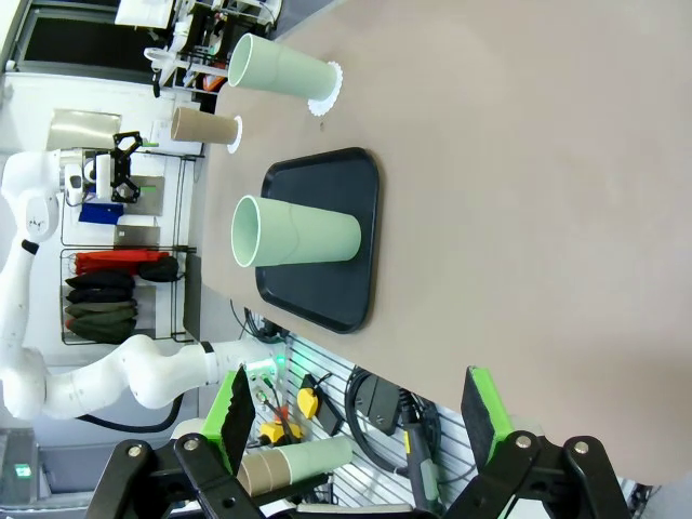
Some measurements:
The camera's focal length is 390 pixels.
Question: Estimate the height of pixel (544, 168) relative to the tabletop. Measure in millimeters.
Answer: 0

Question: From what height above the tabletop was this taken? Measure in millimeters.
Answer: 349

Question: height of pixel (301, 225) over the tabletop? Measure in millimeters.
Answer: 102

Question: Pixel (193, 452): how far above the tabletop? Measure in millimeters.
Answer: 324

